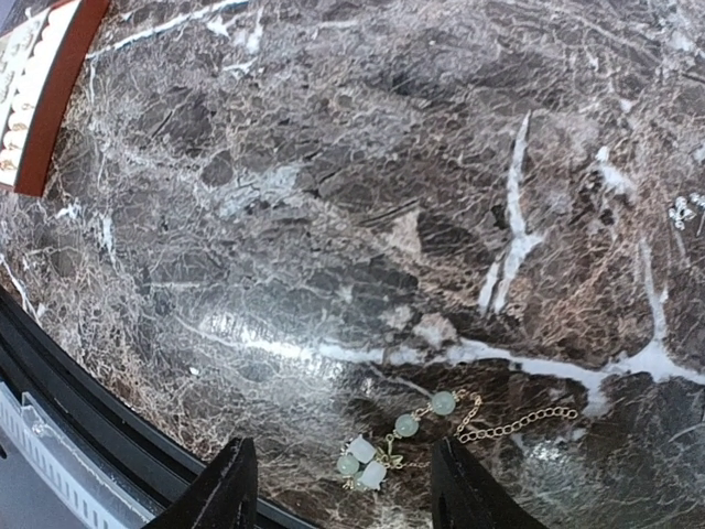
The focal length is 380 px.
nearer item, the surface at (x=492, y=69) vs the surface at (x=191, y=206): The surface at (x=492, y=69)
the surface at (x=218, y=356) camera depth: 150 millimetres
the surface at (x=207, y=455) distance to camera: 151 millimetres
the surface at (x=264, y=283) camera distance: 144 millimetres
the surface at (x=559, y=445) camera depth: 109 millimetres
